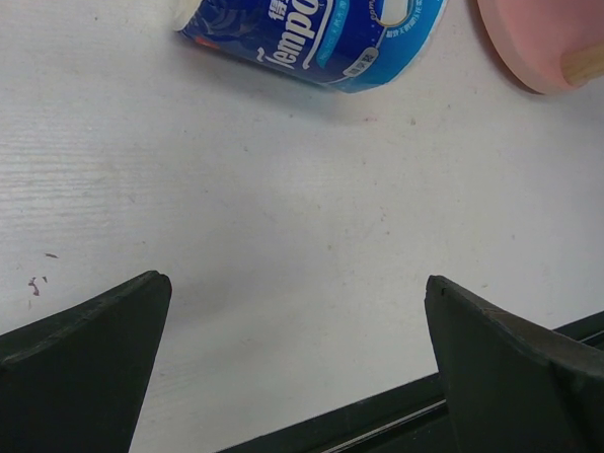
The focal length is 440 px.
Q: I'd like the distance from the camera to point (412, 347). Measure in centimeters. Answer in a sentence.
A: The image puts point (412, 347) at a depth of 32.3 cm.
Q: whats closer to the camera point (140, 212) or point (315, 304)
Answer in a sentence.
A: In the comparison between point (140, 212) and point (315, 304), the closer to the camera is point (140, 212).
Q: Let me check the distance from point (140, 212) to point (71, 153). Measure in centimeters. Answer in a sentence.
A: The vector from point (140, 212) to point (71, 153) has a length of 4.4 cm.
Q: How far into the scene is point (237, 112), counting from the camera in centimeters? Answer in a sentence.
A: From where the picture was taken, point (237, 112) is about 26.6 cm away.
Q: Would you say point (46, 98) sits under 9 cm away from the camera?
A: no
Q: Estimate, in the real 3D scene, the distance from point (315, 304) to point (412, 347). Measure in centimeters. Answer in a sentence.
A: Point (315, 304) and point (412, 347) are 9.2 cm apart.
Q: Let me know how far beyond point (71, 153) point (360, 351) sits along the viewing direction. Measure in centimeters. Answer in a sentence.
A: The additional distance from the camera to point (360, 351), beyond point (71, 153), is 7.8 cm.
